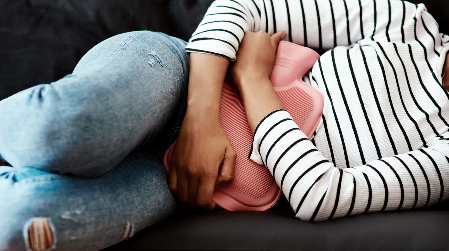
[INFO] point (109, 128) depth estimate: 40.7 cm
[INFO] farther target (the pink hot water bottle, point (314, 12)): Point (314, 12)
[INFO] point (420, 155) z distance from camera: 53.7 cm
[INFO] point (32, 12) distance from viewpoint: 70.0 cm
